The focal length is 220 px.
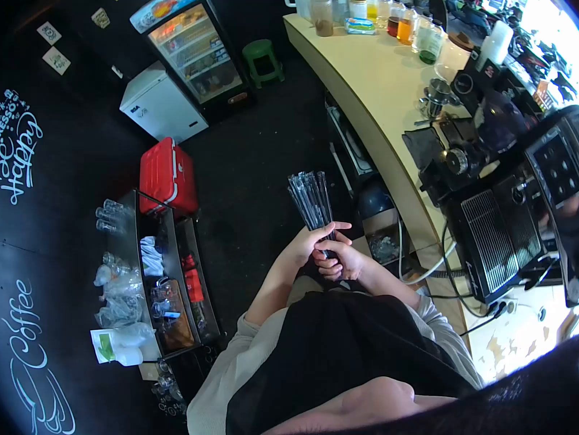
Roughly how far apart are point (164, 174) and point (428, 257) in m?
1.739

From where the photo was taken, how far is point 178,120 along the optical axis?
5.850 ft

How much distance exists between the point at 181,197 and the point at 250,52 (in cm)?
153.3

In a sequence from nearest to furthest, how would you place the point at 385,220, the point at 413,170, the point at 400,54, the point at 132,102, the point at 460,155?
the point at 460,155 < the point at 413,170 < the point at 400,54 < the point at 385,220 < the point at 132,102

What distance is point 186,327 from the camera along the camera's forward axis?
1.185m

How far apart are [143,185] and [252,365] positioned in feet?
5.898

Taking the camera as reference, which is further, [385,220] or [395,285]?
[385,220]

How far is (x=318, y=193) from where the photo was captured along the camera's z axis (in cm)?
43.7

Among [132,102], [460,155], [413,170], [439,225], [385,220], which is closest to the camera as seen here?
[460,155]

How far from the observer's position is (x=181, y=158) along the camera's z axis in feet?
5.563

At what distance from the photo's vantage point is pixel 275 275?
433 millimetres

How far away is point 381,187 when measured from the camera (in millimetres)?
1147

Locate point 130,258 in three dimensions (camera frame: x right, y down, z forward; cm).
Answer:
(-88.4, 21.9, 98.5)

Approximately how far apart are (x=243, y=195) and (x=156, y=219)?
0.723 meters

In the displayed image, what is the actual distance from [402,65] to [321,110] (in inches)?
44.43

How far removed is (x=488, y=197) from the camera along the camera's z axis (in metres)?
0.414

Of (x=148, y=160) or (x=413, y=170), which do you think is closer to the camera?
(x=413, y=170)

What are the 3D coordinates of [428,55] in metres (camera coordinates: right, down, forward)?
(0.598, -0.719, 0.636)

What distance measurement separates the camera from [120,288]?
85.9cm

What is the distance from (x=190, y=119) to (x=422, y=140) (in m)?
2.020

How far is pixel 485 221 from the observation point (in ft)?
1.330

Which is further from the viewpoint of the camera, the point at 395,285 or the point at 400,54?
the point at 400,54

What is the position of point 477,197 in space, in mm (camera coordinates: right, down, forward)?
(488, -56, 423)
